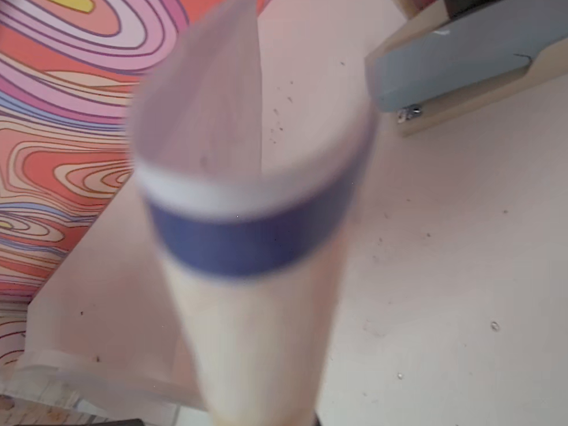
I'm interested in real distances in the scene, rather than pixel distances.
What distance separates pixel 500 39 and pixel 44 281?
1025mm

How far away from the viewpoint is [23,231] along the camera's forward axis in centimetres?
78.7

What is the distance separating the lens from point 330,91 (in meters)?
0.41

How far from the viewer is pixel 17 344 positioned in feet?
3.04

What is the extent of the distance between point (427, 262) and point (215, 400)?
10.77 inches

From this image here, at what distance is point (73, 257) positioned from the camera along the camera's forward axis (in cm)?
80.2

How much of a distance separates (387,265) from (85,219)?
2.291 feet

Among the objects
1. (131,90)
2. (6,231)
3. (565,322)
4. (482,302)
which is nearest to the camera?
(565,322)

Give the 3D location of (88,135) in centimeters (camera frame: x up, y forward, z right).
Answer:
(12.8, 66.3, -34.6)

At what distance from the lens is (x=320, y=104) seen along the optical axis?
41.8cm

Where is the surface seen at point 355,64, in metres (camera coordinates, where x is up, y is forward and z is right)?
(0.145, 0.396, 0.073)

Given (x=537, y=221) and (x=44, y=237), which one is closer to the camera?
(x=537, y=221)

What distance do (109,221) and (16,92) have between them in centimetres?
25.5

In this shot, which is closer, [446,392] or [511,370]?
[511,370]

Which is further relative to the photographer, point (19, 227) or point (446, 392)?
point (19, 227)

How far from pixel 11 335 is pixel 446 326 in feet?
3.34

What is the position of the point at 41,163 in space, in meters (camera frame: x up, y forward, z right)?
(0.084, 0.676, -0.436)

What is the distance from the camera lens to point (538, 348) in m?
0.26

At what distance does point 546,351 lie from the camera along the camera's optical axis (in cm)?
25.3

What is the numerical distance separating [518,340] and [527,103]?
155mm

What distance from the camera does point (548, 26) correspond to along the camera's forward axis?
241 millimetres

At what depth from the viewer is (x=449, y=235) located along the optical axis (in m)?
0.30

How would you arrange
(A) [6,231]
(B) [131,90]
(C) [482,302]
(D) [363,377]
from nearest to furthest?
(C) [482,302] < (D) [363,377] < (B) [131,90] < (A) [6,231]
